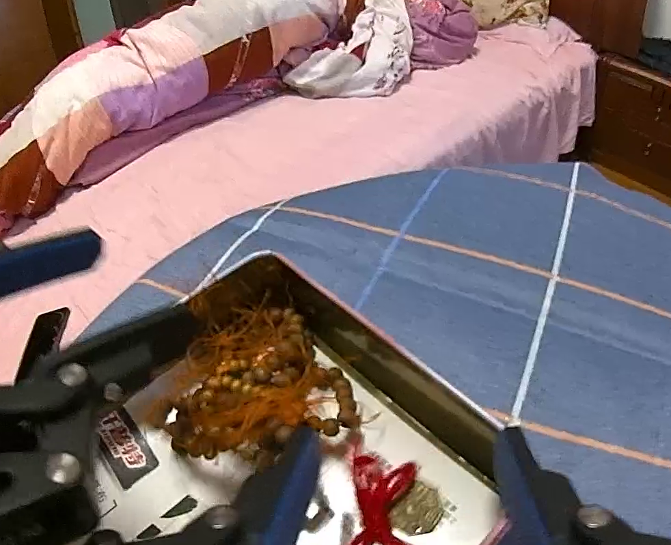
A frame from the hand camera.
### What's the z-distance of the surface at x=428, y=17 from the camera?
About 94.7 cm

### dist the surface at x=346, y=460 to the surface at x=84, y=291?
About 49.9 cm

### Would you say the surface at x=346, y=460 lies more than 8 cm from where the camera is?
Yes

### Is the surface at x=84, y=291 more in the foreground than the surface at x=223, y=331?
No

### What is the depth value of the surface at x=237, y=169?
About 66.7 cm

### So how far away from us is the surface at x=508, y=360 in this picture?
About 17.9 cm

### What's the range from the camera to the surface at x=395, y=106?
About 79.6 cm

### How far is the surface at x=395, y=106 away from the surface at x=428, y=17?
About 39.3 cm

